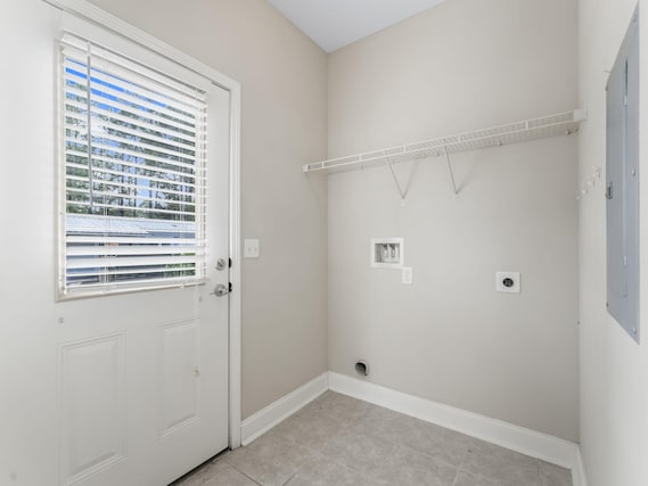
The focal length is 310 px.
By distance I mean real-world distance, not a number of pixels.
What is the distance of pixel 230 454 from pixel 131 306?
42.0 inches

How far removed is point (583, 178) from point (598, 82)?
468 millimetres

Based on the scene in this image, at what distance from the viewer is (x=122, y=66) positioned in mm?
1387

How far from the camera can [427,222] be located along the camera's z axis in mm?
2125

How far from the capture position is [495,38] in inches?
73.3

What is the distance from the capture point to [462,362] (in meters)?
1.99

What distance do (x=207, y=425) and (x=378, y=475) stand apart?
97 cm

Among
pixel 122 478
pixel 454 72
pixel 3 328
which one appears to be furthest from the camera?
pixel 454 72

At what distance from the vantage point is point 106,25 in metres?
1.32

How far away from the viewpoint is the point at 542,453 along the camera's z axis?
171cm

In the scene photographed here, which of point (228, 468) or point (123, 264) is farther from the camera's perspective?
point (228, 468)

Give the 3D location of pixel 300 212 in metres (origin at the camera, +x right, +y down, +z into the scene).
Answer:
(-0.18, -0.24, 2.35)

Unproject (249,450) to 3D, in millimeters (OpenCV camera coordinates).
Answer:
(-440, 1237, 1843)

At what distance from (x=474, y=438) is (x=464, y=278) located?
39.2 inches

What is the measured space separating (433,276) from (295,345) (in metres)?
1.12

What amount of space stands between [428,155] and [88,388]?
2236mm

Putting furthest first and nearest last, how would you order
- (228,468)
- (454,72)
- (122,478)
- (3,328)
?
(454,72) → (228,468) → (122,478) → (3,328)

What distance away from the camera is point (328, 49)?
259 centimetres

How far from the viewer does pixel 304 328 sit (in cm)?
239

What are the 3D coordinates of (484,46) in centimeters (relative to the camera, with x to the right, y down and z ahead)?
(100, -123, 190)

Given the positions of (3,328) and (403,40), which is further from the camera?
(403,40)

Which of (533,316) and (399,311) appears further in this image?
(399,311)

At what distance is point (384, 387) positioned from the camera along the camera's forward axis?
2316 millimetres
